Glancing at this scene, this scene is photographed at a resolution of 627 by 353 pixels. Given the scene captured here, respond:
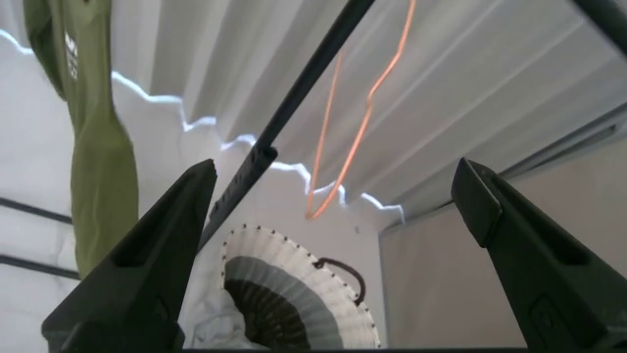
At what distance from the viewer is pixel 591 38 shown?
0.883 m

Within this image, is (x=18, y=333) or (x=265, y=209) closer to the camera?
(x=18, y=333)

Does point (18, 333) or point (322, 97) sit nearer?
point (18, 333)

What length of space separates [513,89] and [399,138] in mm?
417

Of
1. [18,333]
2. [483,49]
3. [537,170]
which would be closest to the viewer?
[18,333]

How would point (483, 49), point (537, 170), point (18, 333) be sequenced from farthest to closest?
point (537, 170) > point (483, 49) > point (18, 333)

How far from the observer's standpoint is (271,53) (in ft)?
3.307

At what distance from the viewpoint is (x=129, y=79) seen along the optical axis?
1.178 meters

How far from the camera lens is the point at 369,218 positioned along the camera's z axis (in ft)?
5.292

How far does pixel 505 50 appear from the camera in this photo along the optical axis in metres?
0.940

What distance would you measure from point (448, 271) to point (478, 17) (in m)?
0.884

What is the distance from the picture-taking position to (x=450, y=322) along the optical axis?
1.133m

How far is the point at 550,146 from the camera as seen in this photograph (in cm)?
121.7

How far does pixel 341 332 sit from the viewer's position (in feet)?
2.801

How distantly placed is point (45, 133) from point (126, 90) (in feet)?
1.036

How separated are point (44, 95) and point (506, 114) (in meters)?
1.607

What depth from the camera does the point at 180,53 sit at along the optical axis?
106.9cm

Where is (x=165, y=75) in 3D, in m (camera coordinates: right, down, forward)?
(-0.531, -0.367, 1.141)

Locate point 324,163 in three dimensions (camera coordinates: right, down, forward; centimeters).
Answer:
(6.0, -6.0, 145.0)

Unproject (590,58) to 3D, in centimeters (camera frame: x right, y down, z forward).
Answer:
(83.8, -35.4, 94.0)

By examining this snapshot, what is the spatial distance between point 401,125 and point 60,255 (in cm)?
118.0

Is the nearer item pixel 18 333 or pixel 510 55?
pixel 18 333

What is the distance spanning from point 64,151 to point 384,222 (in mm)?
1380
